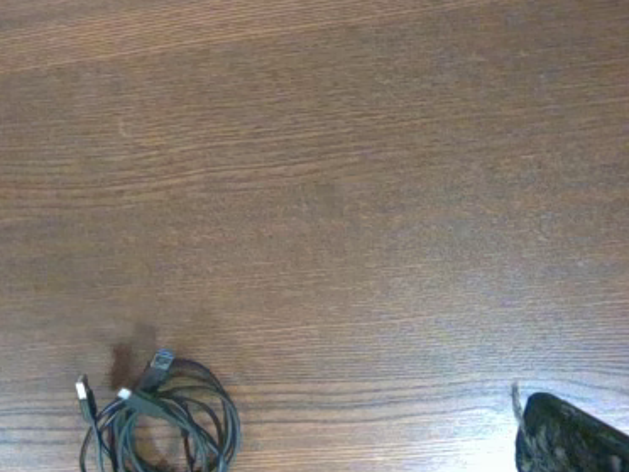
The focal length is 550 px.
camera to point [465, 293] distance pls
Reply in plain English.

Maybe 0.388 meters.

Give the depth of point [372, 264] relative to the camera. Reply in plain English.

That's 0.385 meters.

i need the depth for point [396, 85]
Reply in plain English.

0.381 meters.

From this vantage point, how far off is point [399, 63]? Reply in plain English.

Roughly 0.380 meters from the viewpoint.

